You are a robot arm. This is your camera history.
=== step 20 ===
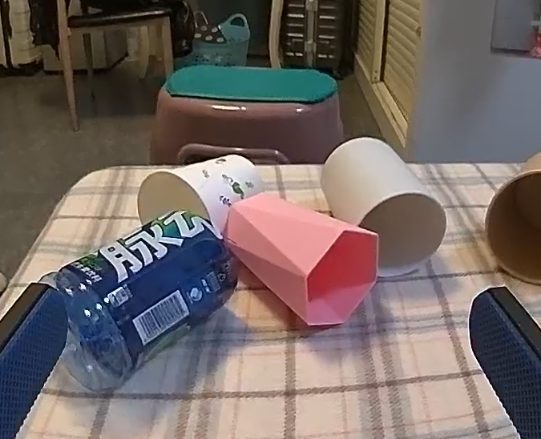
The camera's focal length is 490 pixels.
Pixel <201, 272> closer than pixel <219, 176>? yes
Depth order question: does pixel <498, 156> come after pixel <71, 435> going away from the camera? yes
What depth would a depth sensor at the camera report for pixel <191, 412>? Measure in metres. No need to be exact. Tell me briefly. Around 0.25 m.
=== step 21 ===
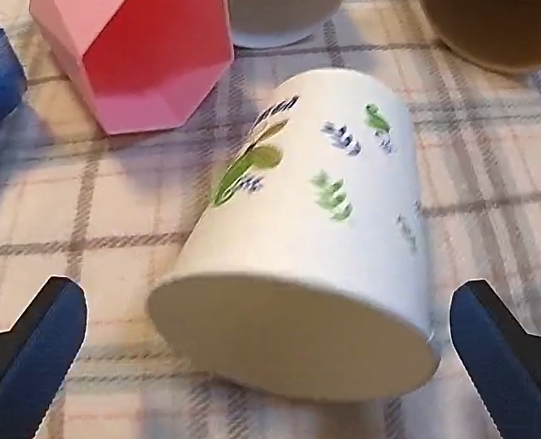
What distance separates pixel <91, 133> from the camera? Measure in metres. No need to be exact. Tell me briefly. Its depth is about 0.20 m.
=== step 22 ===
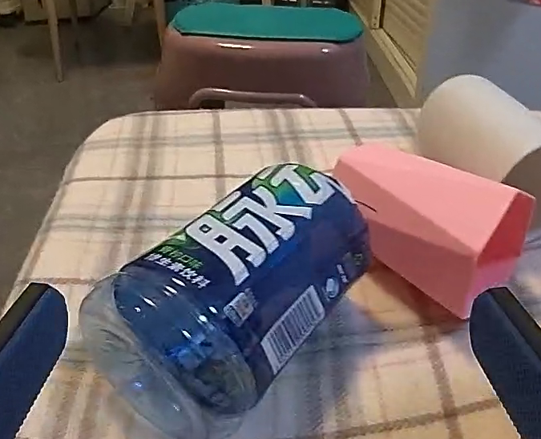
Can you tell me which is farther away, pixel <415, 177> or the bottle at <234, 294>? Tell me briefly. Pixel <415, 177> sits farther back.
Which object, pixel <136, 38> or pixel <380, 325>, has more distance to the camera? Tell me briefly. Pixel <136, 38> is the farther one.
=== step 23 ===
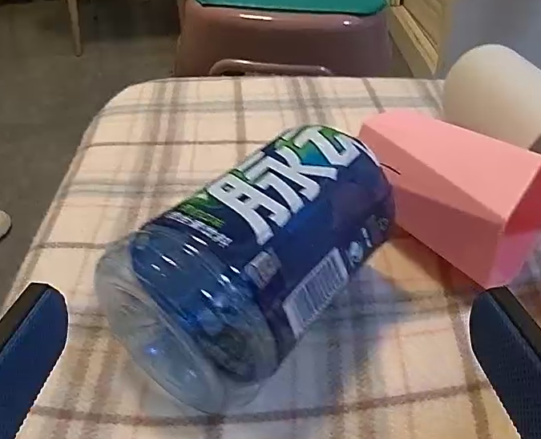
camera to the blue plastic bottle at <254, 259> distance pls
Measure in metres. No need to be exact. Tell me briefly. The camera is 0.15 m from the blue plastic bottle at <254, 259>.
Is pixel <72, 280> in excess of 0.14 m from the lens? yes
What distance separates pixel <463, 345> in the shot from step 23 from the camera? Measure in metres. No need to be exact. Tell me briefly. 0.20 m.
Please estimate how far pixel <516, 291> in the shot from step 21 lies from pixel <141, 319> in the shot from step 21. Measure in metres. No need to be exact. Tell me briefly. Close to 0.13 m.
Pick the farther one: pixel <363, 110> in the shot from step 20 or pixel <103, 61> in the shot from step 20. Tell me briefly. Pixel <103, 61> in the shot from step 20 is further.
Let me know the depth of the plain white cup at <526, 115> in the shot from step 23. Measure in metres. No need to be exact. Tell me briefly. I'd estimate 0.23 m.
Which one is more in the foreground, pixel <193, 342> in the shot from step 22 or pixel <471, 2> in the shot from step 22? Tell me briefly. Pixel <193, 342> in the shot from step 22 sits closer.
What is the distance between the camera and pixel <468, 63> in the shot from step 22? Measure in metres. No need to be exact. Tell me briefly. I'd estimate 1.20 m.
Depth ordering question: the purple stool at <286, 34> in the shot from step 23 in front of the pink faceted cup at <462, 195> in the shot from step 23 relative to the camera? no
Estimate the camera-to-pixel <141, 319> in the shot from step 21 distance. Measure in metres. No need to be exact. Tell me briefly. Roughly 0.16 m.
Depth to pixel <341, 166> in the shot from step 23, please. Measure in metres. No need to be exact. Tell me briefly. Maybe 0.18 m.
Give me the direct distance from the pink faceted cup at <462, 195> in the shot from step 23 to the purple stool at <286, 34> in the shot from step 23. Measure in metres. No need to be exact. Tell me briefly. About 0.53 m apart.
